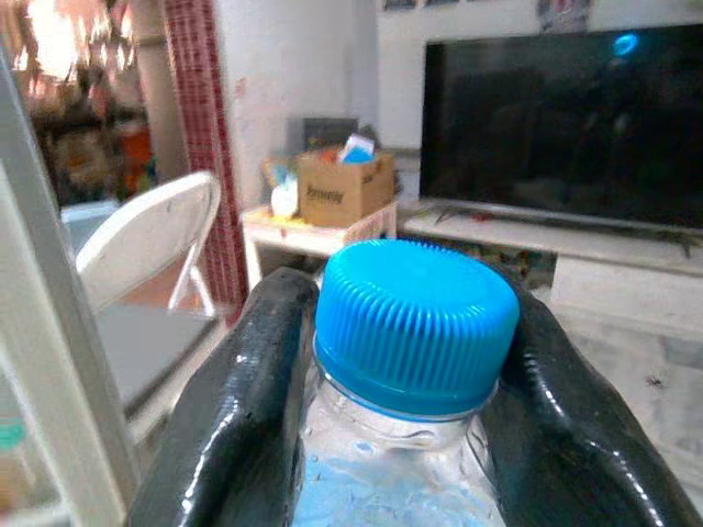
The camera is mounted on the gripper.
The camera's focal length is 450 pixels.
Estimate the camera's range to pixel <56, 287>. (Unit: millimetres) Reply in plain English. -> The camera is 503 millimetres from pixel <56, 287>.
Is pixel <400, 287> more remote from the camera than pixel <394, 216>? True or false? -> false
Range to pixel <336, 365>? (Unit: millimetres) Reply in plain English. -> 67 millimetres from the camera.
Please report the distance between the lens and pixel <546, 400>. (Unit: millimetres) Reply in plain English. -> Depth: 60 millimetres.
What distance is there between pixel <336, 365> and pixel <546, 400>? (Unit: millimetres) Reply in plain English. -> roughly 30 millimetres
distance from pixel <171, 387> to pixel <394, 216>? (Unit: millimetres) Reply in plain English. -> It comes to 1162 millimetres.
